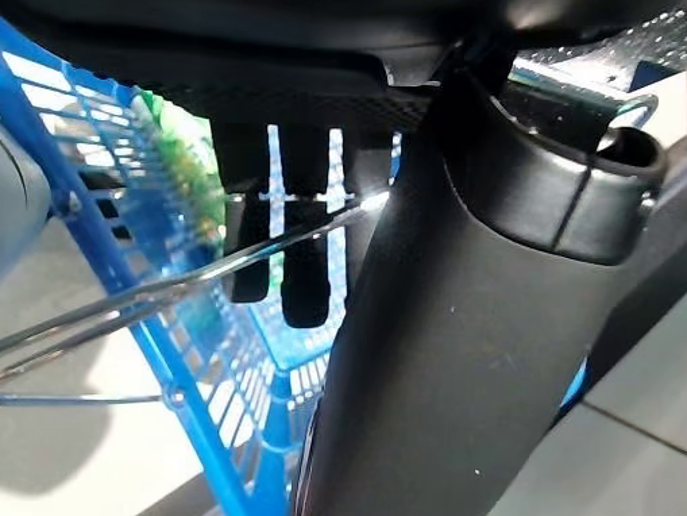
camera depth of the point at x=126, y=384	23.1 inches
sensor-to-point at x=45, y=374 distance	21.6 inches
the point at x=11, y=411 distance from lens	21.2 inches
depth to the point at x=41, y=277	20.9 inches
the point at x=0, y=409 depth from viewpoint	21.1 inches
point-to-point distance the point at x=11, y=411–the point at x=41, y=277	6.5 inches
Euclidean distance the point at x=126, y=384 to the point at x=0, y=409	5.3 inches
